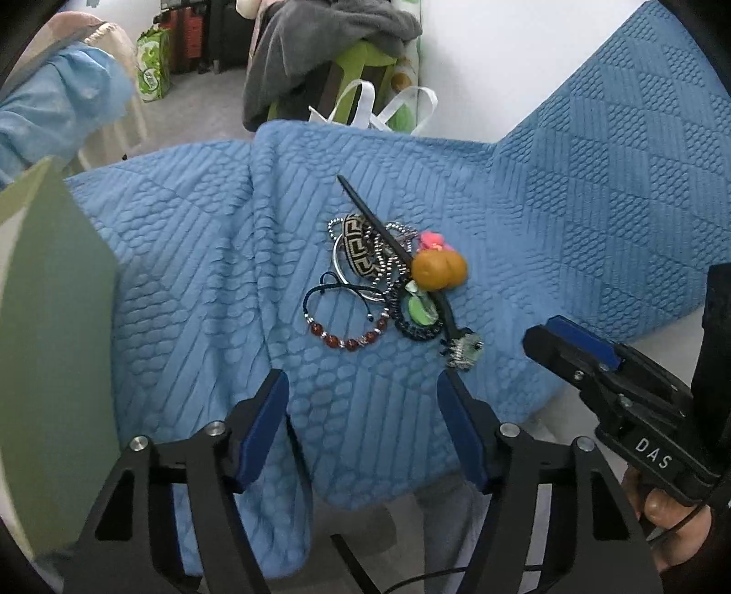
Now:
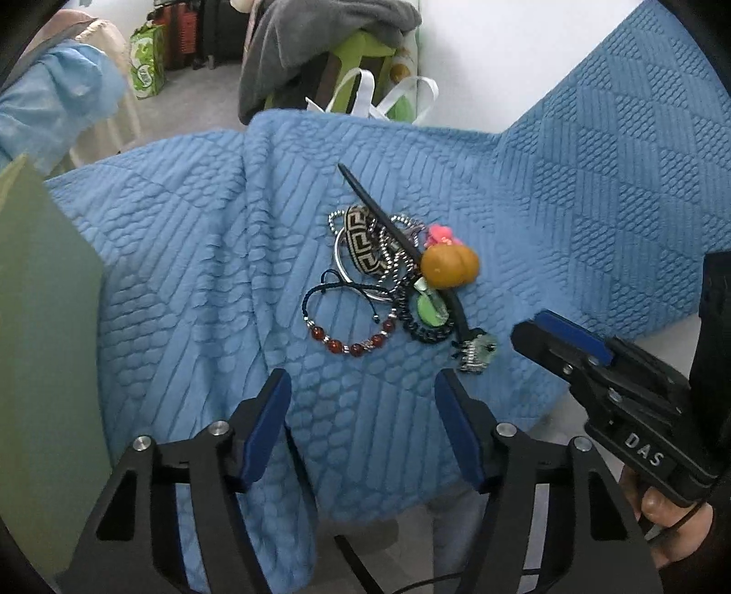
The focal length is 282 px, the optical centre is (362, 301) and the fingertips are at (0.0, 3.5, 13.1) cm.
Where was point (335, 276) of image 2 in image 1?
[333, 277]
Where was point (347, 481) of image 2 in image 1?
[341, 466]
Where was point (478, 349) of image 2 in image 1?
[466, 348]
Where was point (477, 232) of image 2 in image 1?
[469, 238]
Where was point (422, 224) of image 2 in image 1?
[416, 231]
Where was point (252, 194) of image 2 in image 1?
[259, 202]
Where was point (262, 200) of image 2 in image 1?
[268, 207]
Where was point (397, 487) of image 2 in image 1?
[388, 474]
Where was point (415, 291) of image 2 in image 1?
[406, 292]
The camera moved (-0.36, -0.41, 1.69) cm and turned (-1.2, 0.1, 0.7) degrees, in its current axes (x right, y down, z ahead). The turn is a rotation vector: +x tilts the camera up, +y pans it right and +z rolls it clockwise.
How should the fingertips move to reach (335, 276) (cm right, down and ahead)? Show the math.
In image 1: (333, 277)
Lens distortion: small
Without the rotation = (333, 277) rotated by (1.2, -0.1, -0.7) degrees = (332, 271)
Disparity in y = 271 − 276 = -5 px, too small to triangulate
Depth by eye ≈ 17.7 cm
Right of the camera = (x − centre x) × depth ÷ focal length = (335 − 362) × 17.7 ÷ 282 = -1.7 cm
Down from the camera = (y − centre y) × depth ÷ focal length = (276 − 301) × 17.7 ÷ 282 = -1.6 cm
Offset = (right, down, depth) − fingertips = (-1.7, -1.6, 17.7) − (0.0, 3.5, 13.1) = (-1.7, -5.1, 4.6) cm
Would the fingertips close on that exact spot? no
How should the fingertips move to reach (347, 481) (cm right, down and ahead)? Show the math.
In image 1: (341, 466)
Lens distortion: too large to triangulate
Depth by eye ≈ 13.4 cm
Right of the camera ≈ -0.8 cm
Down from the camera ≈ 10.1 cm
Offset = (right, down, depth) − fingertips = (-0.8, 10.1, 13.4) − (0.0, 3.5, 13.1) = (-0.8, 6.6, 0.3) cm
Would the fingertips close on that exact spot? no
